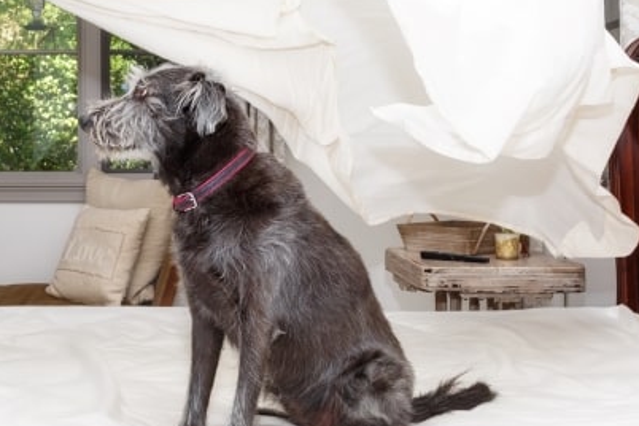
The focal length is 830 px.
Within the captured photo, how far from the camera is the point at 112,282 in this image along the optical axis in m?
3.77

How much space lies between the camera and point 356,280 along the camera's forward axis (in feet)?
5.11

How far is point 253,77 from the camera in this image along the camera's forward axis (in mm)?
1826

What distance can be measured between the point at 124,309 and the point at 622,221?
4.69 ft

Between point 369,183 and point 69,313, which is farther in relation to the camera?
point 69,313

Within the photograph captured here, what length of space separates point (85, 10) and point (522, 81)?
41.2 inches

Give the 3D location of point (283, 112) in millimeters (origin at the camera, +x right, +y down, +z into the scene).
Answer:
(-81, -227, 1860)

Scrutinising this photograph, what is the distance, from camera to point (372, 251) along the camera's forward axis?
14.7 ft

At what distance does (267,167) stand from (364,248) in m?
2.98

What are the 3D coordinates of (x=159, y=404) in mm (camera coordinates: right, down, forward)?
(-324, 388, 1674)

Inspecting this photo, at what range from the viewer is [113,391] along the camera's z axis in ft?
5.47

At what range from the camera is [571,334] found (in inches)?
85.6

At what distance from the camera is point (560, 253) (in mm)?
2081

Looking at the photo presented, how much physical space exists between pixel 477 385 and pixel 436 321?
716 mm

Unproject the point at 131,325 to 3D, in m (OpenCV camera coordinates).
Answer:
(-0.53, 0.31, 2.30)

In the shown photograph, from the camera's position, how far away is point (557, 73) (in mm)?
1449

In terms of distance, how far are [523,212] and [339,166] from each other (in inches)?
21.9

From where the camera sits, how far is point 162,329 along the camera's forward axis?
2.28 metres

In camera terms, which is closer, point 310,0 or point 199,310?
point 199,310

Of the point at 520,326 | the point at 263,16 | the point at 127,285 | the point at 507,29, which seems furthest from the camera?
the point at 127,285

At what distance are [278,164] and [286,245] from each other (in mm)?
182

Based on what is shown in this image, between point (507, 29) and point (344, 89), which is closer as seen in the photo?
point (507, 29)

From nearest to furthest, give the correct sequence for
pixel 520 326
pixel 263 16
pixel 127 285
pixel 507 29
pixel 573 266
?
pixel 507 29 < pixel 263 16 < pixel 520 326 < pixel 573 266 < pixel 127 285
